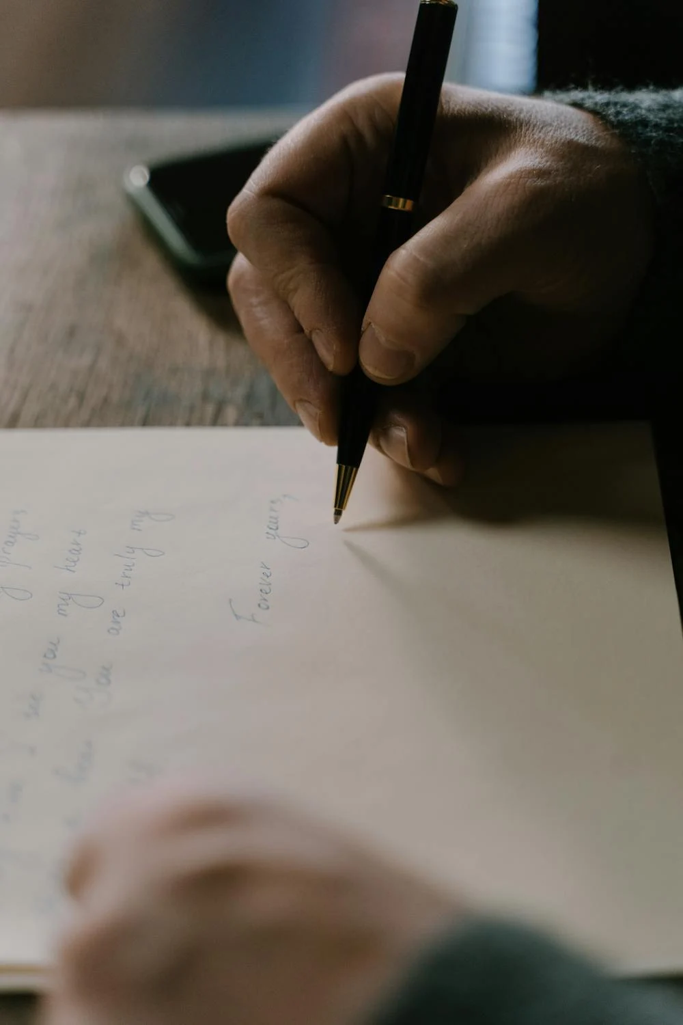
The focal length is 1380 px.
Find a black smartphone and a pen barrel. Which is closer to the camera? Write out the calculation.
Black smartphone: at (194, 205), depth: about 40.7 cm
Pen barrel: at (357, 381), depth: about 33.1 cm
Compare the depths: 33.1 < 40.7
Closer: pen barrel
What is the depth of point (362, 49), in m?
0.515
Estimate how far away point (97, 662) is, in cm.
29.7
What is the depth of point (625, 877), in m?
0.259
